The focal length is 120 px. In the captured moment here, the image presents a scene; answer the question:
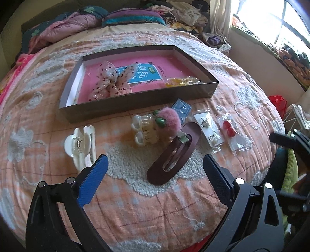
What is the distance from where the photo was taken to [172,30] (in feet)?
2.278

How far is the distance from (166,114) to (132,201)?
0.119m

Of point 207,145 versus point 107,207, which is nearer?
point 107,207

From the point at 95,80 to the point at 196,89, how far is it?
22.5 cm

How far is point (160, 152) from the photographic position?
0.548ft

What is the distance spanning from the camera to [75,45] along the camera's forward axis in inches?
16.08

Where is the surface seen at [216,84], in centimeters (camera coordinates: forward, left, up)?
(21.4, -12.8, 8.0)

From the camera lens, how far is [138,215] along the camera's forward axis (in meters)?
0.116

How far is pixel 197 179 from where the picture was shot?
14.8 centimetres

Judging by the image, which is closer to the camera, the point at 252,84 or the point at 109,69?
the point at 109,69

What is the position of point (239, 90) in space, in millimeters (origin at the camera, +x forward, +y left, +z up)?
(284, -253, 98)

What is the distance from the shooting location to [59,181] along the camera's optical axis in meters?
0.117

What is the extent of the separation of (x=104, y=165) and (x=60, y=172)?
4.01 inches

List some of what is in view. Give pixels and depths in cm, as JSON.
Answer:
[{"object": "brown clip", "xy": [174, 155], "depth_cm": 15.1}, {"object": "tray", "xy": [136, 100], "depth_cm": 18.4}]

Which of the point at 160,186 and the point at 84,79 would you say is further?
the point at 84,79

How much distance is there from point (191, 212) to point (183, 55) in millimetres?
372

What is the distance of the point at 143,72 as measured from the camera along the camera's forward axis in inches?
10.49

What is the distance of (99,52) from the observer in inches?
11.07
